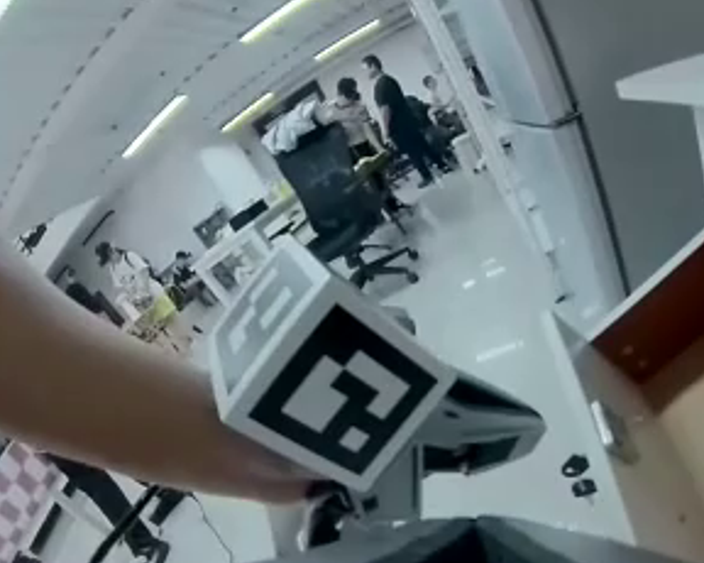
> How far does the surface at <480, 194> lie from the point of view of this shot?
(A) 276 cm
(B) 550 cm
A
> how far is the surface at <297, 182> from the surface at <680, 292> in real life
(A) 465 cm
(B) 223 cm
B
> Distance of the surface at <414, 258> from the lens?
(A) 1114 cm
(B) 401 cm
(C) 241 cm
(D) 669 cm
C
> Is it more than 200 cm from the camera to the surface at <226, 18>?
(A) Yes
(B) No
A
